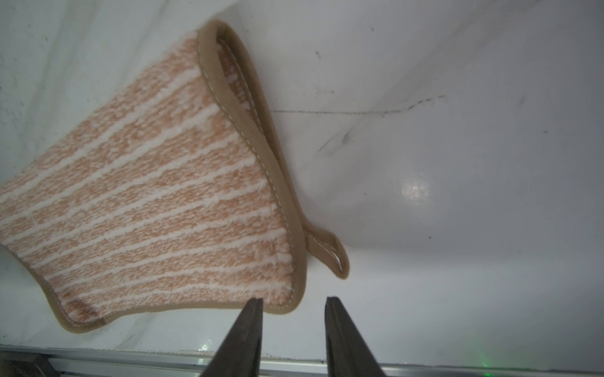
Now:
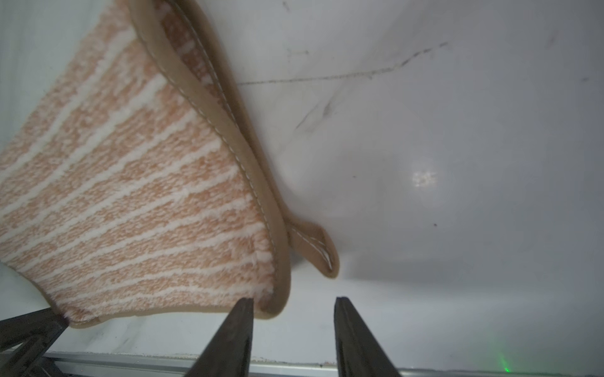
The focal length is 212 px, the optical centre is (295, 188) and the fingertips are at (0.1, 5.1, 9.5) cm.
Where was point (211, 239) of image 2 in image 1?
[236, 241]
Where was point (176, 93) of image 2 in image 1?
[225, 118]
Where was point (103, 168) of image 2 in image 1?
[142, 174]
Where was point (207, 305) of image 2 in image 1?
[224, 302]
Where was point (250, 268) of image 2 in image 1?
[270, 268]
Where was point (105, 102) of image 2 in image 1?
[160, 121]
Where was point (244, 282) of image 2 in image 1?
[264, 281]
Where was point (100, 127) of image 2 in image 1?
[150, 140]
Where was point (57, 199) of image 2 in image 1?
[89, 198]
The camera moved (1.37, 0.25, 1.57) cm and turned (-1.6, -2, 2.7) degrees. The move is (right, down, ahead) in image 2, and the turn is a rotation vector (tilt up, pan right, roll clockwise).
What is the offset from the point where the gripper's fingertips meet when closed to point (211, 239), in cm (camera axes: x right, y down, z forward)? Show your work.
Match in image 1: (236, 241)
Lens distortion: small
With the camera's turn undone = (236, 241) rotated by (1.6, 2, -2.7) degrees = (247, 237)
Disparity in x = 247 − 211 = 36 px
Pixels from centre = 247 − 295 = -48 px
Depth = (focal length × move right − pixels from centre × move ahead) ÷ disparity = (212 × 1.37 − (-48) × 1.57) ÷ 36 = (290.44 − (-75.36)) ÷ 36 = 365.8 ÷ 36 = 10.2 cm
Right of the camera = (x − centre x) × depth ÷ focal length = (211 − 295) × 10.2 ÷ 212 = -4.0 cm
Down from the camera = (y − centre y) × depth ÷ focal length = (239 − 188) × 10.2 ÷ 212 = 2.5 cm
Offset = (right, down, depth) − fingertips = (-4.0, 2.5, 10.2) − (0.1, 5.1, 9.5) = (-4.1, -2.6, 0.7) cm
Would the fingertips close on that exact spot? no
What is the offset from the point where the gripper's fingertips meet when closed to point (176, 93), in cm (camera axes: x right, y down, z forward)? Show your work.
Match in image 1: (225, 118)
Lens distortion: small
With the camera's turn undone = (225, 118) rotated by (1.6, 2, -2.7) degrees = (229, 115)
Disparity in x = 229 − 176 = 53 px
Pixels from centre = 229 − 295 = -66 px
Depth = (focal length × move right − pixels from centre × move ahead) ÷ disparity = (212 × 1.37 − (-66) × 1.57) ÷ 53 = (290.44 − (-103.62)) ÷ 53 = 394.06 ÷ 53 = 7.4 cm
Right of the camera ≈ -4.2 cm
Down from the camera ≈ -3.1 cm
Offset = (right, down, depth) − fingertips = (-4.2, -3.1, 7.4) − (0.1, 5.1, 9.5) = (-4.3, -8.2, -2.1) cm
Would the fingertips close on that exact spot? no
